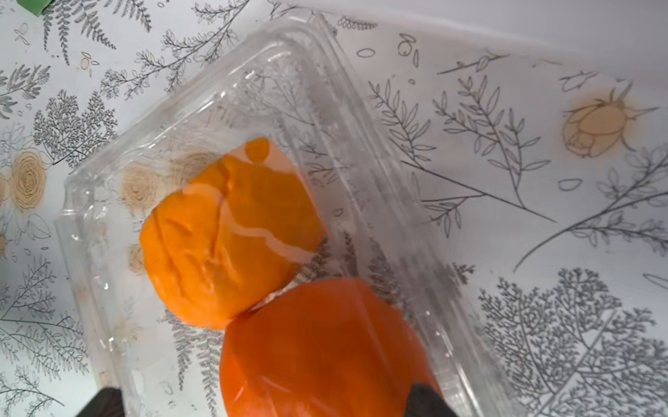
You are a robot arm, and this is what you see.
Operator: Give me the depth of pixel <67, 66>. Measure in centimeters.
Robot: approx. 23.4 centimeters
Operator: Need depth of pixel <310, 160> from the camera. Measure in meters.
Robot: approx. 0.189 meters
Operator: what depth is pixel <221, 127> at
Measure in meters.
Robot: approx. 0.202 meters
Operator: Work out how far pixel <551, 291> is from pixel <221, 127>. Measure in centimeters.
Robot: approx. 15.6 centimeters
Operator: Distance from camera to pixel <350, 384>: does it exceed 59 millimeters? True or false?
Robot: true
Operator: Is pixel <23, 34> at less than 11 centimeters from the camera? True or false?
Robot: false
